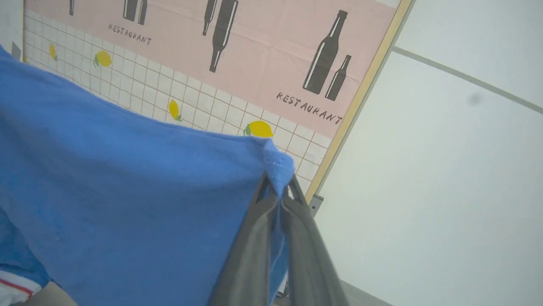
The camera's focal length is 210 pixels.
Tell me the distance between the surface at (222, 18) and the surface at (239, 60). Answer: 11.4cm
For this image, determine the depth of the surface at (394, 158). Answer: 67.1cm
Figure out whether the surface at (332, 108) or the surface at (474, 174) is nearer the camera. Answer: the surface at (332, 108)
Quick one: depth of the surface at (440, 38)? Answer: 56.0cm
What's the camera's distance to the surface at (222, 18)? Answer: 53.7cm
